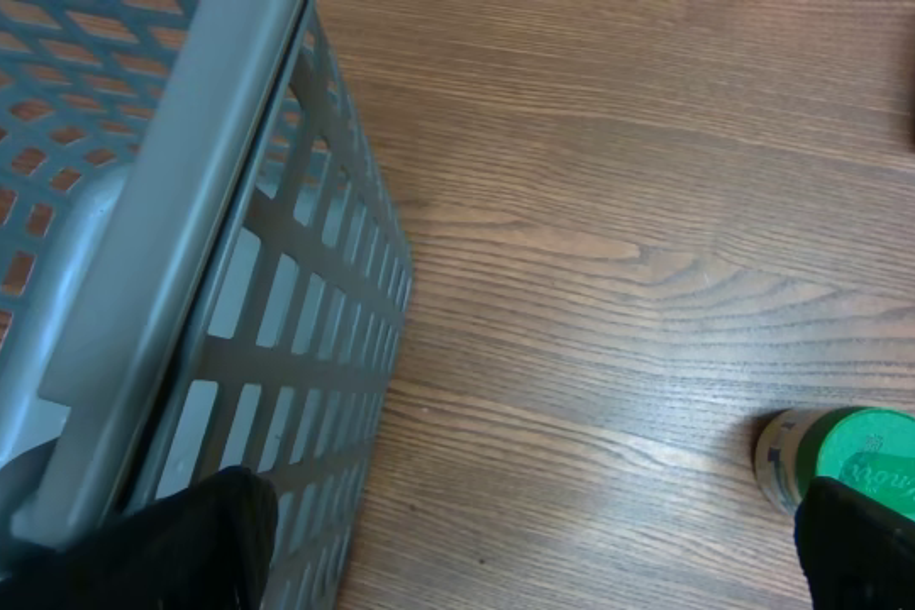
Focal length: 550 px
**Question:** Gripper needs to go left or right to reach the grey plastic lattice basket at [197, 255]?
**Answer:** Left, I think.

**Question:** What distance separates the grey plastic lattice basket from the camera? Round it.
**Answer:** About 3 in.

